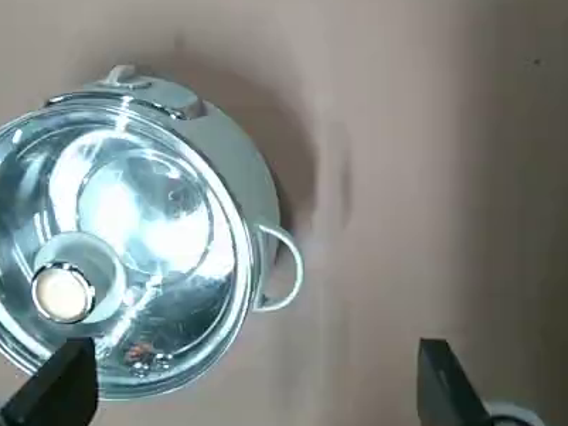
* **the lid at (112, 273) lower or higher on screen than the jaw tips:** higher
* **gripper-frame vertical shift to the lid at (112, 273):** 5.3 cm down
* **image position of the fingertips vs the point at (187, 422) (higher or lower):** higher
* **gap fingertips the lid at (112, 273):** 26.3 cm
